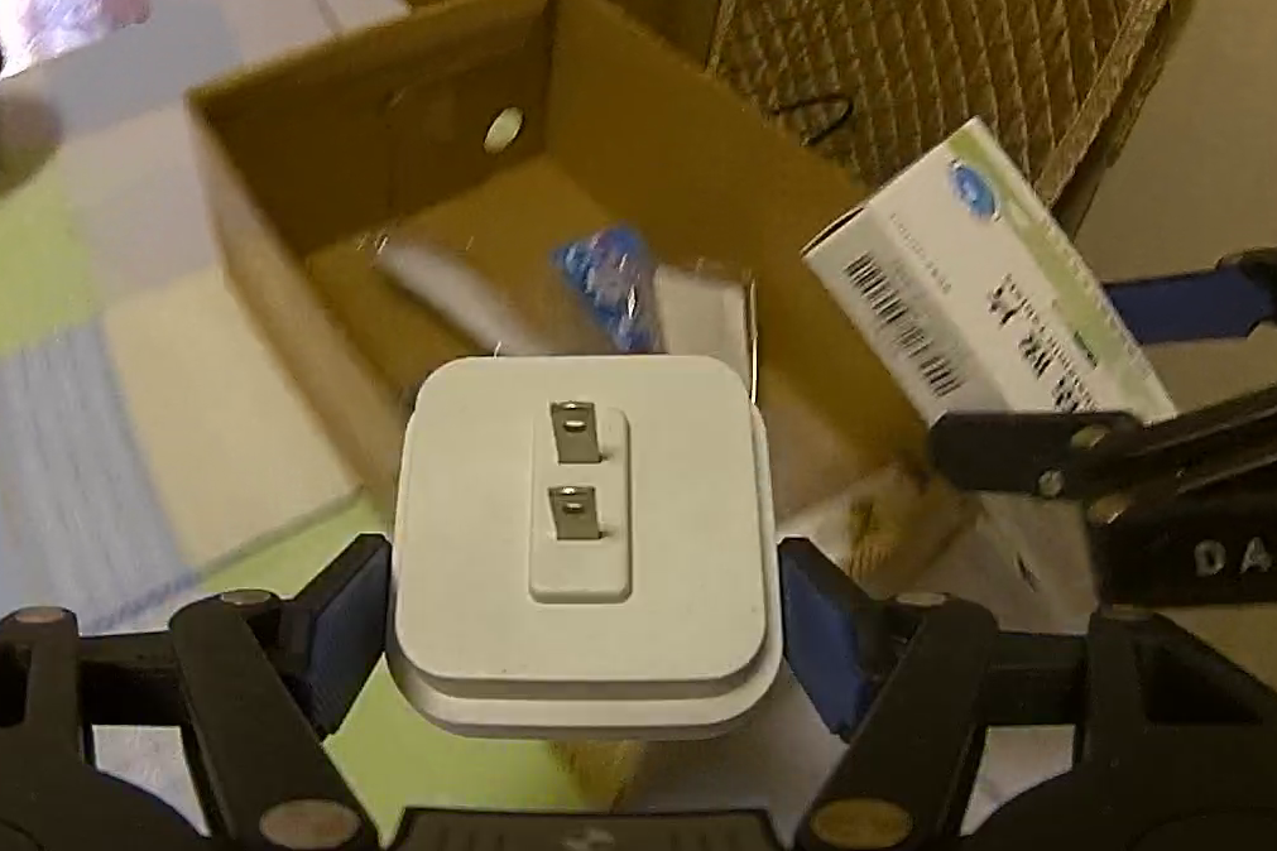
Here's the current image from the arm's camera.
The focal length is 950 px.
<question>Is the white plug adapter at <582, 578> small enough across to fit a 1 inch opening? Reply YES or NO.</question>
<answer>NO</answer>
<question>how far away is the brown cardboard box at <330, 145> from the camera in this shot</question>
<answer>I'd say 45.6 centimeters.</answer>
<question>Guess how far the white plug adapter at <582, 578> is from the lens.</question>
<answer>12.3 centimeters, roughly.</answer>
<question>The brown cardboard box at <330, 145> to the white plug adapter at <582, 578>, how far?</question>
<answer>38.1 centimeters or so.</answer>
